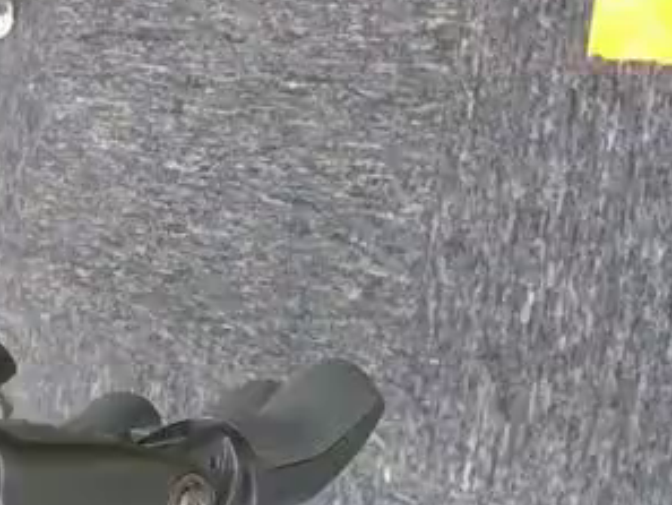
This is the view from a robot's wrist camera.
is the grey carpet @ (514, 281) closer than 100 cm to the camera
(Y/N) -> Y
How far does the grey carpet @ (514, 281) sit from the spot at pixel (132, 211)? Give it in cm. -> 42 cm
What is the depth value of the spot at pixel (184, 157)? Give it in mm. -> 968 mm
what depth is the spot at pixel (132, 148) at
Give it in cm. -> 101 cm
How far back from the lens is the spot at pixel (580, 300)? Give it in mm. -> 749 mm
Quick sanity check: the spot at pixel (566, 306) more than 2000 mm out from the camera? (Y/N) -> N
